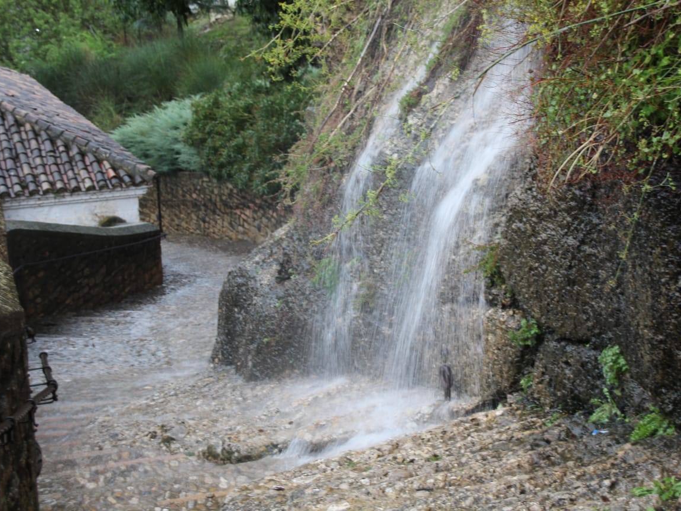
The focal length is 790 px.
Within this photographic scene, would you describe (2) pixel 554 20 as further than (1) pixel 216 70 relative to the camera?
No

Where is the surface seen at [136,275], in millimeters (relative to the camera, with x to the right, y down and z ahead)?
(-3854, 386, 14957)

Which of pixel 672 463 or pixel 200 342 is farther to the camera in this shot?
pixel 200 342

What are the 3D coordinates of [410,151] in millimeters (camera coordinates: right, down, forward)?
(667, -994, 7543)

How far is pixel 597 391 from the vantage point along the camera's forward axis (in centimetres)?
486

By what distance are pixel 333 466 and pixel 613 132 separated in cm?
275

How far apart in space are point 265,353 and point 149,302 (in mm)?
6413

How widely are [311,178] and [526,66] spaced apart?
9.37ft

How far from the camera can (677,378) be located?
419 centimetres

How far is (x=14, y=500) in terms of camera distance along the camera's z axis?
398 cm

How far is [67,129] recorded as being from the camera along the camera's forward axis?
53.3 ft

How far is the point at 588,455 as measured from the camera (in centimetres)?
440

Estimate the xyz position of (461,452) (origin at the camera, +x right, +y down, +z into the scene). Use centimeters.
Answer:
(74, 120, 482)

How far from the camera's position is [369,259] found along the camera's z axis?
25.4ft

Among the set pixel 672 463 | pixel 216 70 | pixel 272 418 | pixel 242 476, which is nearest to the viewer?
pixel 672 463

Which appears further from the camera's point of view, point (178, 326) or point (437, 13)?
point (178, 326)

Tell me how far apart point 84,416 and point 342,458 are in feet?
11.5

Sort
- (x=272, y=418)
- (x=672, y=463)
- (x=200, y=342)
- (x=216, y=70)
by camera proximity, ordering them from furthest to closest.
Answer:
(x=216, y=70) → (x=200, y=342) → (x=272, y=418) → (x=672, y=463)

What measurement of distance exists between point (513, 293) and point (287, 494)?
6.80ft

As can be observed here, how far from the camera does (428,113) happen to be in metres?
7.39

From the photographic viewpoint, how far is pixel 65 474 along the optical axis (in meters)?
6.22

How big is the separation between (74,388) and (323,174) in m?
3.80

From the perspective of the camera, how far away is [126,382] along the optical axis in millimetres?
9323
